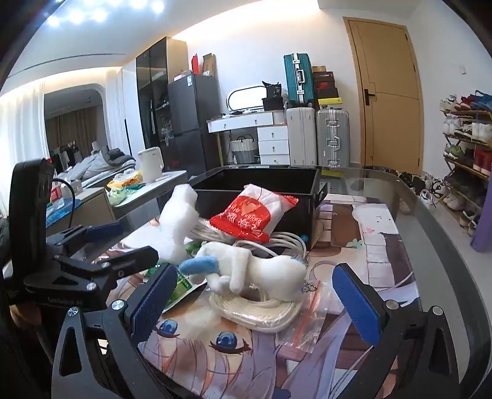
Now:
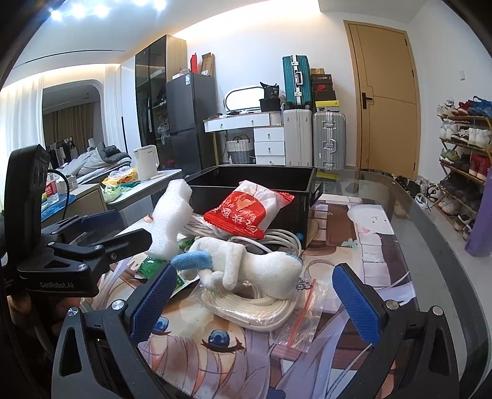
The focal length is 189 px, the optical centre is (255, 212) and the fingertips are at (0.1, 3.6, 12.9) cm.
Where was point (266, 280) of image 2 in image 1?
[271, 284]
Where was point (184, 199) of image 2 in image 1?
[189, 204]
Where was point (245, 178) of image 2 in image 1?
[249, 182]
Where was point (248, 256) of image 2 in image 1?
[254, 260]
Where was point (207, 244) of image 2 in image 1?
[214, 249]
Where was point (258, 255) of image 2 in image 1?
[264, 259]
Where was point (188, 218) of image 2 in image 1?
[194, 223]
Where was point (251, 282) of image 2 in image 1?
[257, 285]
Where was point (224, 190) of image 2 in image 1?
[229, 194]
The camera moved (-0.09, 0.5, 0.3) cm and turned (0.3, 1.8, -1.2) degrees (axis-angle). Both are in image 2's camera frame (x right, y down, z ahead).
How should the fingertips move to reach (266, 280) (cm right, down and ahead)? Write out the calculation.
Same point in image 1: (271, 284)
Lens distortion: small
With the camera's turn undone = (271, 284) rotated by (-0.3, -1.8, 1.2) degrees = (264, 285)
Disparity in y = 285 − 280 = 5 px, too small to triangulate
Estimated depth ≈ 13.1 cm
Right of the camera ≈ 0.8 cm
Down from the camera ≈ 5.0 cm
Offset = (right, down, depth) − fingertips = (0.8, 5.0, 13.1) − (0.1, 3.6, 12.9) = (0.7, 1.4, 0.2) cm
Would closing now pinch that exact spot? maybe
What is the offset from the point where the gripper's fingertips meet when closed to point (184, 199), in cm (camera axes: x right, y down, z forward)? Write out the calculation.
Same point in image 1: (189, 204)
Lens distortion: small
With the camera's turn undone = (189, 204) rotated by (-0.3, -1.8, 1.2) degrees = (182, 203)
Disparity in y = 203 − 199 = 4 px, too small to triangulate
Estimated depth ≈ 19.7 cm
Right of the camera ≈ -7.8 cm
Down from the camera ≈ -1.5 cm
Offset = (right, down, depth) − fingertips = (-7.8, -1.5, 19.7) − (0.1, 3.6, 12.9) = (-7.9, -5.1, 6.8) cm
Would closing now pinch that exact spot? no
